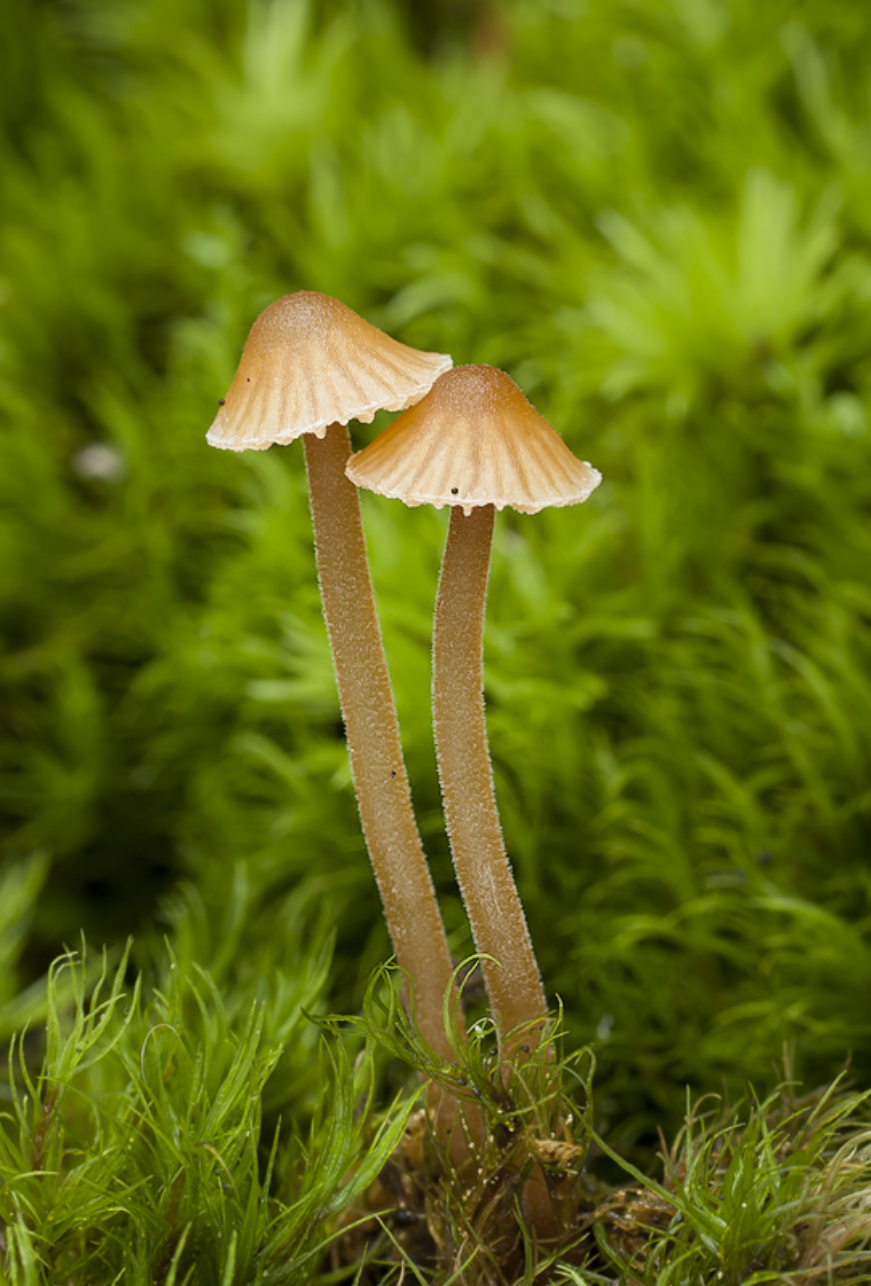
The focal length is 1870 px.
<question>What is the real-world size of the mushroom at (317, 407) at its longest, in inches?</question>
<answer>1.8 in</answer>
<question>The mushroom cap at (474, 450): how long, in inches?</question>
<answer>0.5 in</answer>
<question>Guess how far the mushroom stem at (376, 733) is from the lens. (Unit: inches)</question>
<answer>4.5 in</answer>
